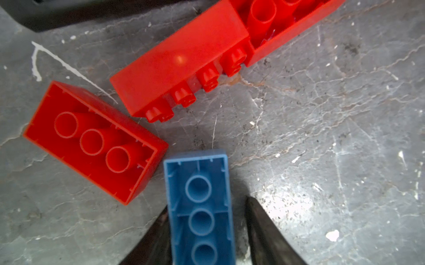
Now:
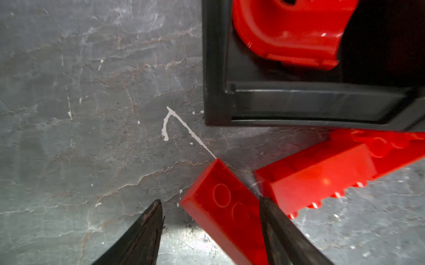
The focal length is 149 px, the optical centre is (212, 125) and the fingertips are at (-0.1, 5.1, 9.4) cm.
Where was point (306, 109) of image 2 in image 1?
out of view
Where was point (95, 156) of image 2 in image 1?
out of view
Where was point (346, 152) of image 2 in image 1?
[202, 15]
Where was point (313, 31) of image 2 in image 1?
out of view
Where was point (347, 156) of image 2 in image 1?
[204, 19]
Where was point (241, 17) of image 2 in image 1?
out of view
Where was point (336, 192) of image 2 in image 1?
[202, 72]
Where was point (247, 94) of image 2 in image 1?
out of view
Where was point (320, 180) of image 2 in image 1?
[172, 60]
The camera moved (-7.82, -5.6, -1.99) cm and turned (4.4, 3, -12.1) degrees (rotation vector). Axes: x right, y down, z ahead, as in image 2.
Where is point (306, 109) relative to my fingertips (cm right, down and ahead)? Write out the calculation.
Same point in image 1: out of view, so can't triangulate
Depth ≈ 8.0 cm
Right of the camera = (x − centre x) × depth ÷ focal length = (306 − 212) × 8.0 ÷ 149 = 5.0 cm
Down from the camera = (y − centre y) × depth ÷ focal length = (109 − 125) × 8.0 ÷ 149 = -0.9 cm
Offset = (right, down, depth) − fingertips = (5.0, -0.9, 8.0) − (-0.1, 5.1, 9.4) = (5.1, -6.0, -1.4) cm
Between the fingers? no
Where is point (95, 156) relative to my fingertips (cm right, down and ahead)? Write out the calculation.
Same point in image 1: out of view, so can't triangulate
Depth ≈ 11.5 cm
Right of the camera ≈ -9.1 cm
Down from the camera ≈ 2.2 cm
Offset = (right, down, depth) − fingertips = (-9.1, 2.2, 11.5) − (-0.1, 5.1, 9.4) = (-9.0, -2.9, 2.1) cm
Between the fingers? no
